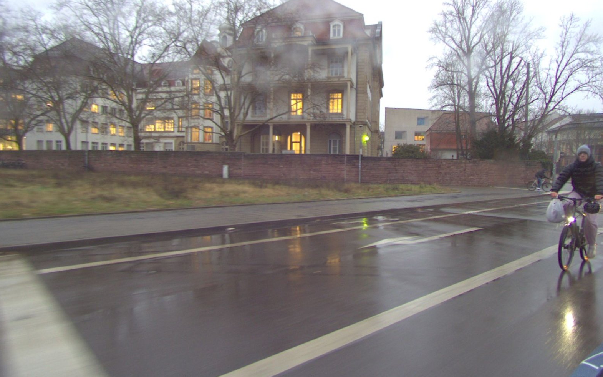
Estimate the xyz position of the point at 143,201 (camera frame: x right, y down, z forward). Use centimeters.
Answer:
(-510, 42, 1211)

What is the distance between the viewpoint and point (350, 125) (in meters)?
41.7

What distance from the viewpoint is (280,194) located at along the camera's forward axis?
16265 millimetres

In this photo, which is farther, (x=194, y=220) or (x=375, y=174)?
(x=375, y=174)

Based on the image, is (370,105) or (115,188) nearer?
(115,188)

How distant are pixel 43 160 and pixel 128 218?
140ft

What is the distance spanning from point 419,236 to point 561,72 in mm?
37015

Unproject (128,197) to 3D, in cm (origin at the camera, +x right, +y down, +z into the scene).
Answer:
(-569, 28, 1236)

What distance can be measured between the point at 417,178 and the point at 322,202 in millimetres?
19466

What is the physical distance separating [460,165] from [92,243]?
3137 cm

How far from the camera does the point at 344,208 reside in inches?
539

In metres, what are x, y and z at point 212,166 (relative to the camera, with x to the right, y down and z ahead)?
(-8.19, -1.96, 34.93)

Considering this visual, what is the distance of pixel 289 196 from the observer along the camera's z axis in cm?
1574

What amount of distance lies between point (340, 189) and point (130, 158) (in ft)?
87.6

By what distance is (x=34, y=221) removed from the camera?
8746mm

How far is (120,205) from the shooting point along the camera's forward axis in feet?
36.2

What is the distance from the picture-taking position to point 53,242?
714cm

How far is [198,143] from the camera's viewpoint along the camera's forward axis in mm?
69641

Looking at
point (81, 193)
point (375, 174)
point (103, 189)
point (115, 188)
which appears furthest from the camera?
point (375, 174)

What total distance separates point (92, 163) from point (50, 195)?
32.2 meters

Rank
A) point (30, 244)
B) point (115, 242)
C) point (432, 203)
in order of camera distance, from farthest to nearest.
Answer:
point (432, 203)
point (115, 242)
point (30, 244)

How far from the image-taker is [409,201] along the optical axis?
17.0 metres
